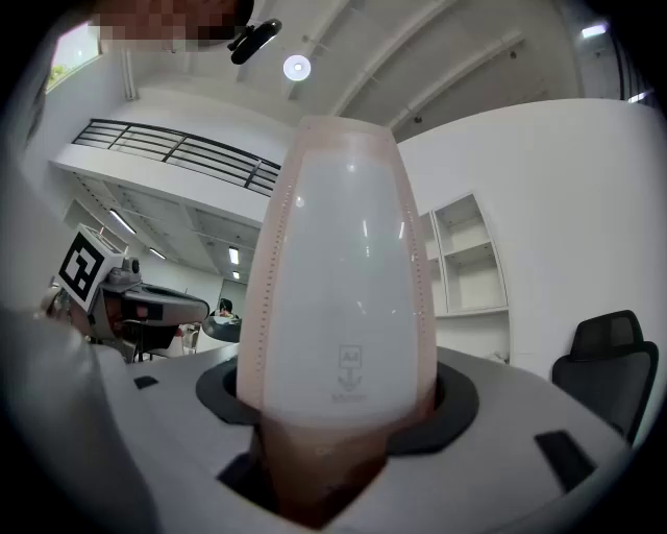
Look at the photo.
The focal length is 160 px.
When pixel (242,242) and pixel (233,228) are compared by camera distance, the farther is pixel (242,242).
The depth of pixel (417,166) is 1.28 metres.
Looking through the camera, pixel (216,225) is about 2.42 metres away.
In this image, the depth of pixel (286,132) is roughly 2.58 metres.
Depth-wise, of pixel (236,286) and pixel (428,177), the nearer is pixel (428,177).
